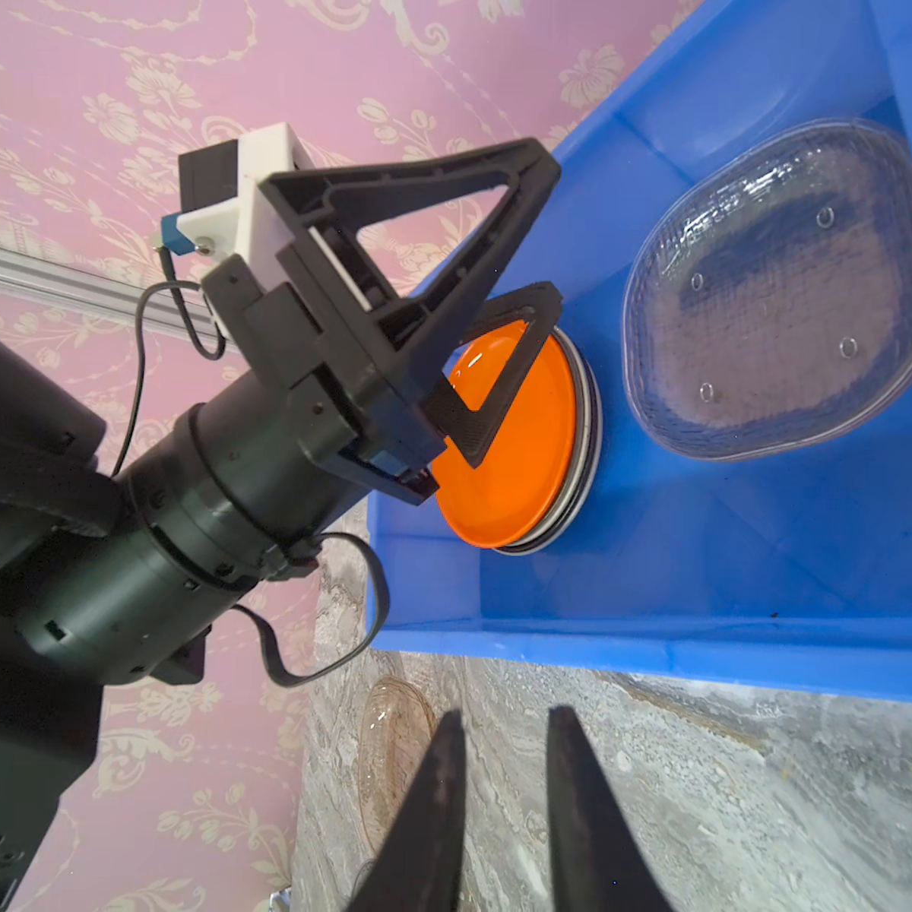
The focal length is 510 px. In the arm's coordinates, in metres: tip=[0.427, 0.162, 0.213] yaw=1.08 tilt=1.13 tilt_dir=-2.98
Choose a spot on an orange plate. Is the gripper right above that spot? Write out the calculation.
Orange plate: at (496, 498)
Spot straight below the gripper: (763, 697)
Error right in the picture: about -0.188 m
Error up in the picture: about 0.100 m
Picture right, in the arm's axes = (cos(yaw), sin(yaw)) = (cos(1.08), sin(1.08)) = (0.471, 0.882)
Picture up, in the arm's axes = (-sin(yaw), cos(yaw)) = (-0.882, 0.471)
Move = error right * picture right + error up * picture up = -0.188 * (0.471, 0.882) + 0.100 * (-0.882, 0.471) = (-0.177, -0.119) m
New position = tip + move = (0.427, 0.162) + (-0.177, -0.119) = (0.250, 0.043) m
Distance to move = sqrt((-0.177)^2 + (-0.119)^2) = 0.213 m
Lined up (within 0.02 m)? 0.213 >= 0.02, so no
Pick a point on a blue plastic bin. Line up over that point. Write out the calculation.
Blue plastic bin: at (891, 562)
Spot straight below the gripper: (763, 697)
Error right in the picture: about 0.016 m
Error up in the picture: about 0.042 m
Picture right, in the arm's axes = (cos(yaw), sin(yaw)) = (cos(1.08), sin(1.08)) = (0.471, 0.882)
Picture up, in the arm's axes = (-sin(yaw), cos(yaw)) = (-0.882, 0.471)
Move = error right * picture right + error up * picture up = 0.016 * (0.471, 0.882) + 0.042 * (-0.882, 0.471) = (-0.030, 0.034) m
New position = tip + move = (0.427, 0.162) + (-0.030, 0.034) = (0.397, 0.196) m
Distance to move = sqrt((-0.030)^2 + 0.034^2) = 0.045 m
Lined up to begin with (within 0.02 m)? 0.045 >= 0.02, so no
